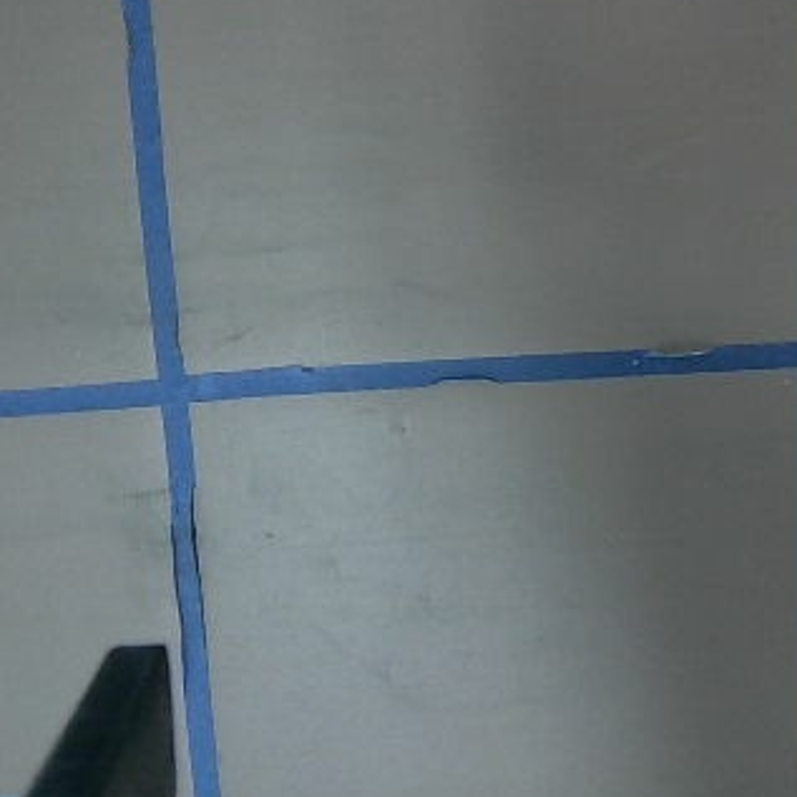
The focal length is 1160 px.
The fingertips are 26.5 centimetres off the work surface.
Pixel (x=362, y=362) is 0.0 centimetres above the work surface.
